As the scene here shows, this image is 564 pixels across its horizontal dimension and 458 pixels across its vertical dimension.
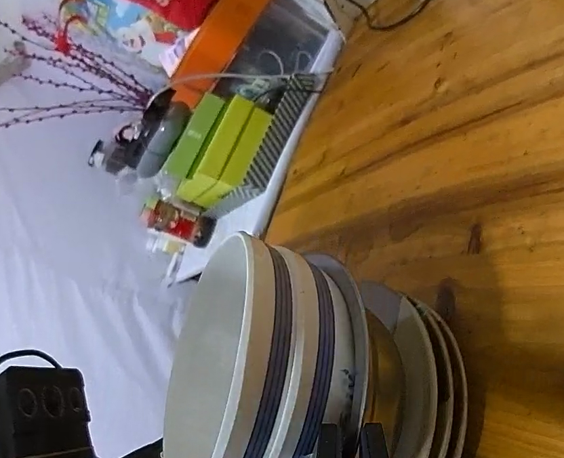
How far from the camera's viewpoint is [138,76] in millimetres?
986

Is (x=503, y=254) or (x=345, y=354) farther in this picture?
(x=503, y=254)

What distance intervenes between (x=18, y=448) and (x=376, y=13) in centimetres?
66.1

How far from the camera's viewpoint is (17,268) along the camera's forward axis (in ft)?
3.424

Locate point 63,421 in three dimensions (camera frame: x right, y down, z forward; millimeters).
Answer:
(-154, 119, 233)

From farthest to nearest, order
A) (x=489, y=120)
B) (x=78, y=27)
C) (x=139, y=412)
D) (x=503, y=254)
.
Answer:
(x=139, y=412), (x=78, y=27), (x=489, y=120), (x=503, y=254)

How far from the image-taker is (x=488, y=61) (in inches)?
10.42

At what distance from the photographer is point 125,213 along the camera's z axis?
120.9 centimetres

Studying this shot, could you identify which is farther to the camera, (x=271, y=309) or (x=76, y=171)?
(x=76, y=171)

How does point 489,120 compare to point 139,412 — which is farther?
point 139,412

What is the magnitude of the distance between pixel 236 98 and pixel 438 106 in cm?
43.9

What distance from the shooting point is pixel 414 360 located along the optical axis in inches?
6.14

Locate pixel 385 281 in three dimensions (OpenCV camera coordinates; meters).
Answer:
(0.067, 0.033, 0.263)

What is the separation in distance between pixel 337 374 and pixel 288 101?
0.598m

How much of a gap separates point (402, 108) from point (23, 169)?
115.3 cm

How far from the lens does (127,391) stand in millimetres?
1125

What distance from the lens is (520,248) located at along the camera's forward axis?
6.90 inches

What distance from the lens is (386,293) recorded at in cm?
18.8

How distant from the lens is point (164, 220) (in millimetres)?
850

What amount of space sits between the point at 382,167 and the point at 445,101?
76 millimetres

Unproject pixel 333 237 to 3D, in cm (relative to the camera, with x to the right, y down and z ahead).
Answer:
(4.4, 0.7, 35.7)

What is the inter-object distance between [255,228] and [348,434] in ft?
1.642

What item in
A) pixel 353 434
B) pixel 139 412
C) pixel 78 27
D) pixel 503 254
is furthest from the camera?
pixel 139 412
